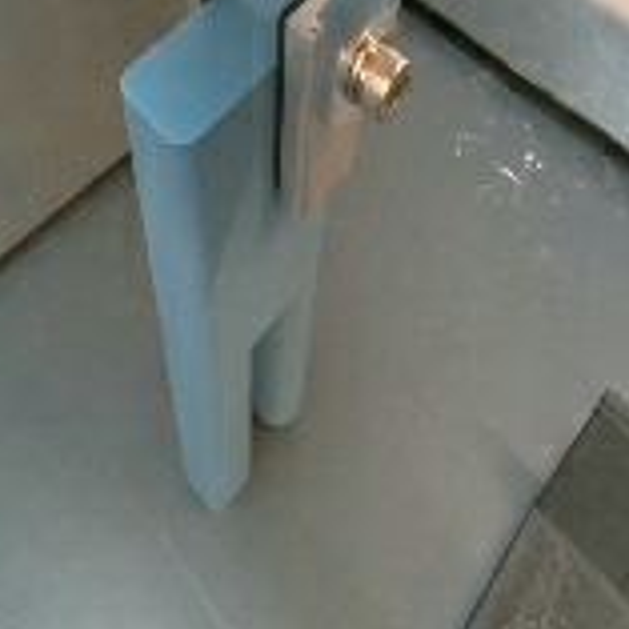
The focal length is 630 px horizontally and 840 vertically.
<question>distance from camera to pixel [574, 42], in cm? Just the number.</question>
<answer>32.3</answer>
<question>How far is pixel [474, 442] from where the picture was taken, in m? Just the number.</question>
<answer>0.256</answer>
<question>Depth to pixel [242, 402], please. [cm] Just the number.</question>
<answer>20.7</answer>
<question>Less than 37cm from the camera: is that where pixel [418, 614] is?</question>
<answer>yes</answer>
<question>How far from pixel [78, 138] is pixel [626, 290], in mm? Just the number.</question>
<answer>252</answer>
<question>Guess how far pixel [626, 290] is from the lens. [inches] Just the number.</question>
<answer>11.6</answer>
